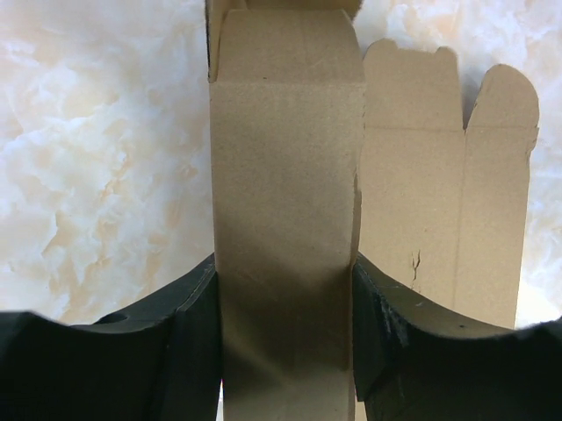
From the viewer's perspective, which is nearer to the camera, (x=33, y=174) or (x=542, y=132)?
(x=33, y=174)

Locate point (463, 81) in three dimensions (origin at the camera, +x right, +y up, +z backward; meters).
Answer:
(0.121, 0.089, -0.231)

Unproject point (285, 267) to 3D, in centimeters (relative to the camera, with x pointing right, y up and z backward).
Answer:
(0.0, -1.8, -11.2)

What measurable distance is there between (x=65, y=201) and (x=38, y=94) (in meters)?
0.064

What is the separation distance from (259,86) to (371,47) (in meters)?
0.131

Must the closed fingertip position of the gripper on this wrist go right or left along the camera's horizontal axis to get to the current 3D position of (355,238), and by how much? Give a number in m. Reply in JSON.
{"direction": "right", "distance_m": 0.022}

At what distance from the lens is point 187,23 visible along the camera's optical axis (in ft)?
0.676

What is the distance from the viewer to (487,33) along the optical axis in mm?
231

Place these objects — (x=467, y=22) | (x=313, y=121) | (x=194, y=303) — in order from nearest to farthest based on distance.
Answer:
(x=194, y=303)
(x=313, y=121)
(x=467, y=22)

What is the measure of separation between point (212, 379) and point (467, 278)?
0.567ft

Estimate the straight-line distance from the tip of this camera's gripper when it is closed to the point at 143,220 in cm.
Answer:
10.8

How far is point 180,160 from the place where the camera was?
21.1cm

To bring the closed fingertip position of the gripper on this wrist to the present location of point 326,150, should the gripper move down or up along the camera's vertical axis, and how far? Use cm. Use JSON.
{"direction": "up", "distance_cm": 3.8}

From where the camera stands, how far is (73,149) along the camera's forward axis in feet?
0.663

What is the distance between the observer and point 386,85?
203 mm

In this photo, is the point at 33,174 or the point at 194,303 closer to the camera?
the point at 194,303

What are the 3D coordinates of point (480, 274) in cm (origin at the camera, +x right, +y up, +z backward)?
(12.2, -4.0, -21.2)

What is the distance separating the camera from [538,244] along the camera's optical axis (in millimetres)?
247

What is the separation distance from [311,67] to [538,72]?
0.221m

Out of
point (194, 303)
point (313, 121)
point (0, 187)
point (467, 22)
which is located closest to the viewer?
point (194, 303)

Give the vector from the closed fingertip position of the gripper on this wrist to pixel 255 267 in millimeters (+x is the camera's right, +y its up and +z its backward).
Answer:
(-11, 1, 39)

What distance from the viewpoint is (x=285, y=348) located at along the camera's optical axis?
0.372 feet

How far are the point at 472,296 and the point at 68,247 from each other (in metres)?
0.250

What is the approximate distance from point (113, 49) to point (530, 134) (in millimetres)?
265

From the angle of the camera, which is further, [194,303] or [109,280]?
[109,280]

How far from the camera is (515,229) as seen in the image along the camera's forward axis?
0.706 feet

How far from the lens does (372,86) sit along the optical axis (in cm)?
20.2
